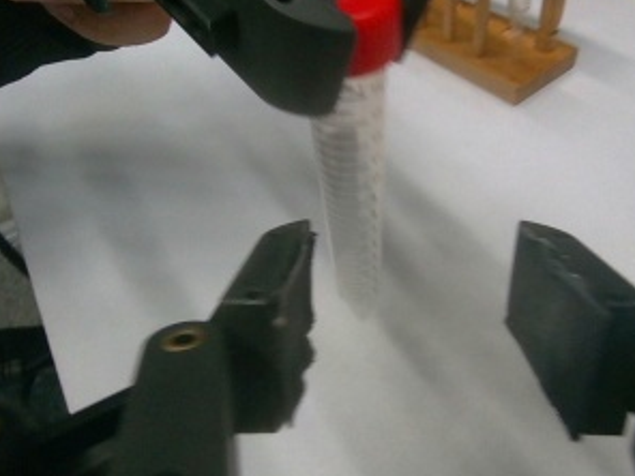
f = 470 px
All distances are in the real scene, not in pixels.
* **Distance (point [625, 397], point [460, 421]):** 13.3 cm
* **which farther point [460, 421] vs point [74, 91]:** Point [74, 91]
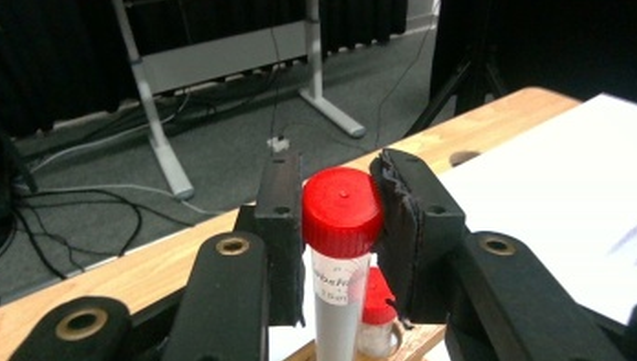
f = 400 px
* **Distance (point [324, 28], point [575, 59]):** 139.4 cm
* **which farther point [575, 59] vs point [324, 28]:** Point [324, 28]
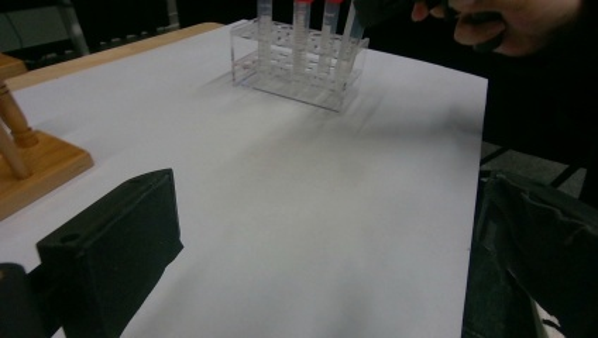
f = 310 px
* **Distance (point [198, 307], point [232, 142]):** 17.1 cm
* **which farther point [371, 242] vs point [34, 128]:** Point [34, 128]
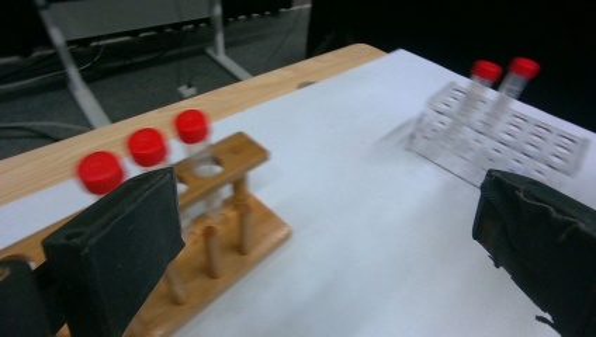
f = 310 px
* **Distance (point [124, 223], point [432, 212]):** 31.5 cm
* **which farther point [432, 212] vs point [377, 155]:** Point [377, 155]
